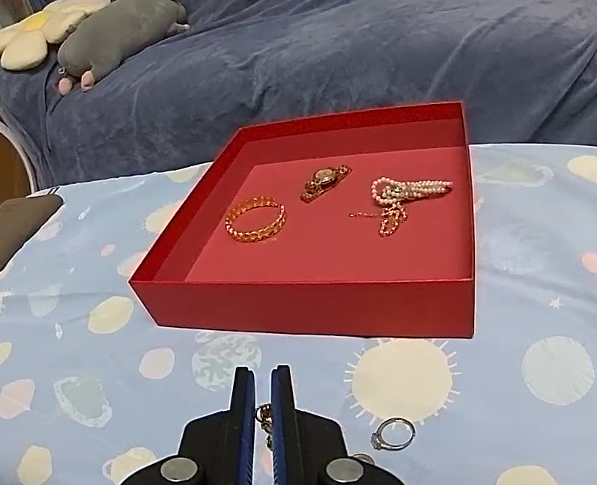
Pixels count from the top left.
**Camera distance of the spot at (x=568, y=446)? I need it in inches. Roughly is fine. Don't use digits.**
Eight inches.

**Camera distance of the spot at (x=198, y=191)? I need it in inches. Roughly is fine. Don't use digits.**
Sixteen inches.

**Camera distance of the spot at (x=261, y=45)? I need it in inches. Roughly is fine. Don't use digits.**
Thirty-eight inches.

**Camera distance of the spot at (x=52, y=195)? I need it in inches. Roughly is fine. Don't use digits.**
Twenty-three inches.

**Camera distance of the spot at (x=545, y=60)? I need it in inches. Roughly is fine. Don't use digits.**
Twenty-seven inches.

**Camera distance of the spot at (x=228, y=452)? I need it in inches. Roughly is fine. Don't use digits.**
Three inches.

